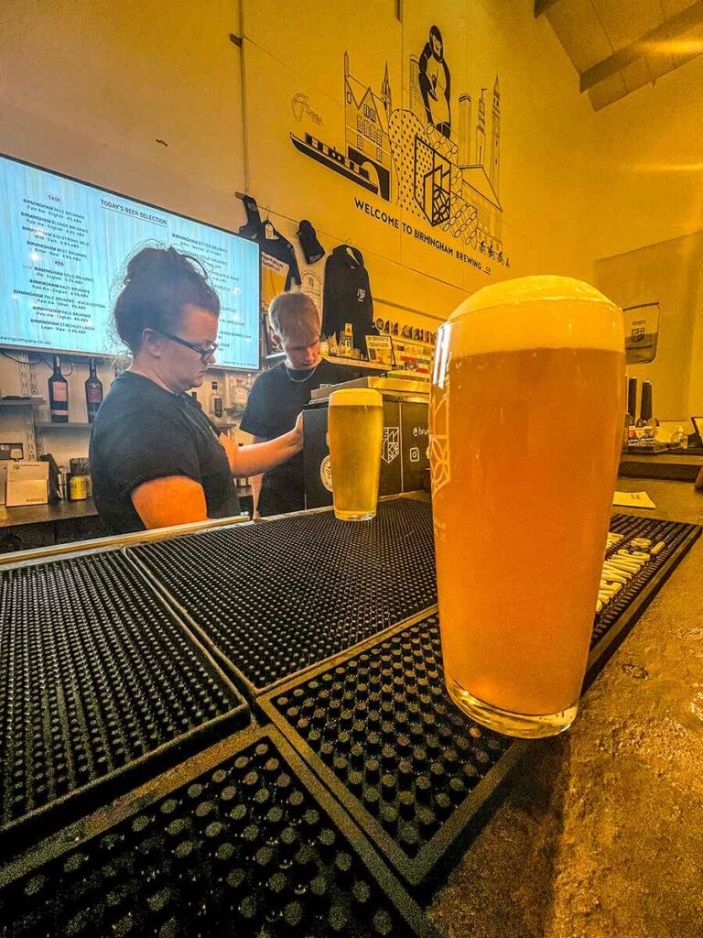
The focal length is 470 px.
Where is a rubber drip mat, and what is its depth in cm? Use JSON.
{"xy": [297, 585], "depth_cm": 42.2}
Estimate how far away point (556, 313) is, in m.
0.284
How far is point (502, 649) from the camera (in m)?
0.296
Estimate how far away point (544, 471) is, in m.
0.285
